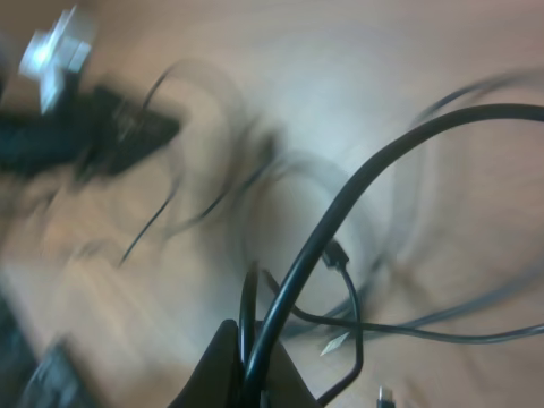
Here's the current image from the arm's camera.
- Which object, pixel column 20, row 133 or pixel column 274, row 230, has more distance to the camera? Format: JSON
- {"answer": "pixel column 274, row 230"}
- How far does the camera sit from pixel column 241, row 188 in meters? Format: JSON
- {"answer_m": 0.357}
- Work out how far pixel column 475, row 230 is from the camera's viewpoint. Use meters. Format: JSON
- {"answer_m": 0.232}
- Which has more distance from the camera: pixel column 60, row 275 or pixel column 219, row 95? Format: JSON
- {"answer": "pixel column 60, row 275"}
- Is pixel column 196, row 149 less than 0.9 meters out from the lens? Format: JSON
- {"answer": true}
